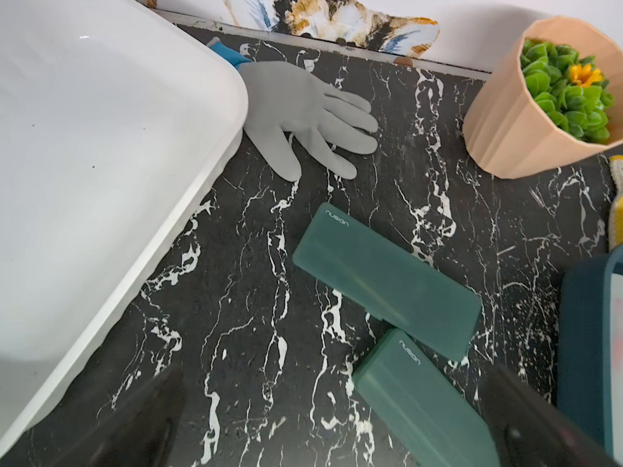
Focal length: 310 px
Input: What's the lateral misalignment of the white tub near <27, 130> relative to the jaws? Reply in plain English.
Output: Taken left-right from the claw, the white tub near <27, 130> is located 30.8 centimeters left.
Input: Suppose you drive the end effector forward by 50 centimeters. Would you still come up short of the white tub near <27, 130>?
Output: No
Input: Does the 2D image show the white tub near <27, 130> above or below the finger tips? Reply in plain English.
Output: In the 2D image, the white tub near <27, 130> is above the finger tips.
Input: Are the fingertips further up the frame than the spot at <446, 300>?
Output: No.
